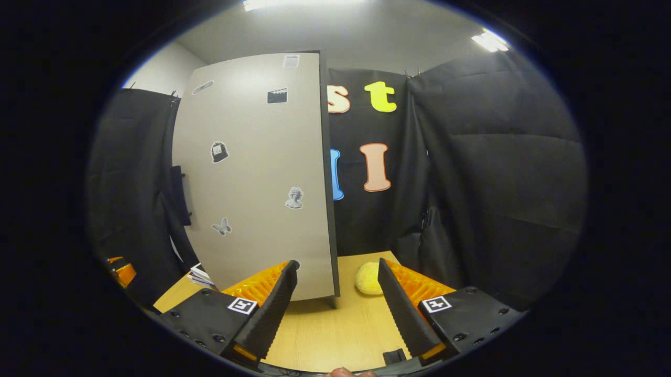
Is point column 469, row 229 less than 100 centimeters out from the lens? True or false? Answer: True
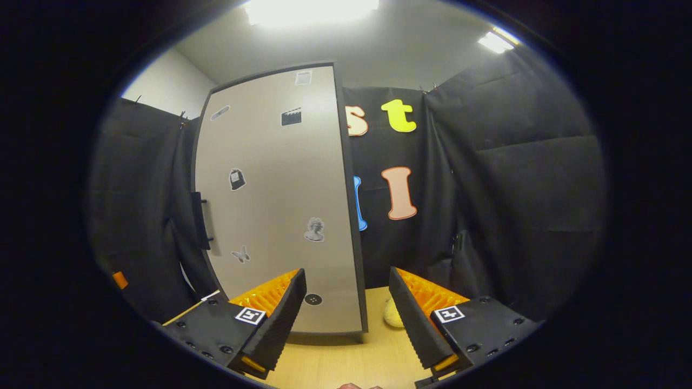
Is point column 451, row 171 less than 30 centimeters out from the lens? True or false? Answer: False
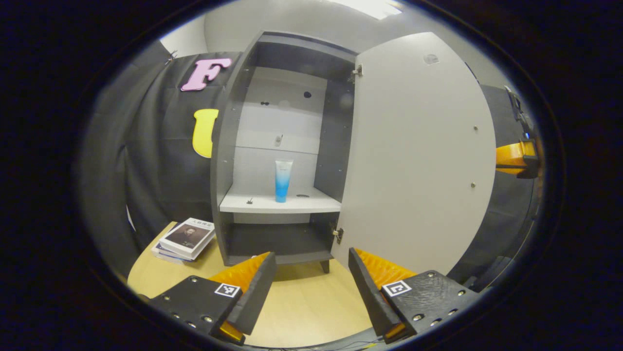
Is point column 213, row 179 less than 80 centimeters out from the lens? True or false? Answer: True
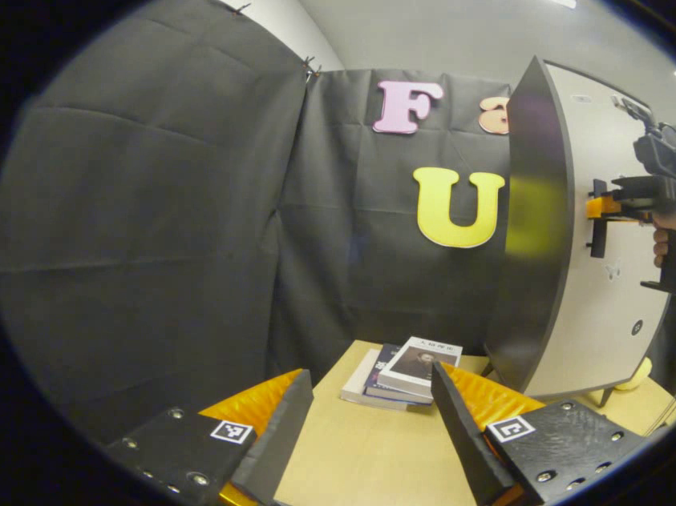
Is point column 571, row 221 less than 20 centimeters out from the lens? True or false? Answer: False
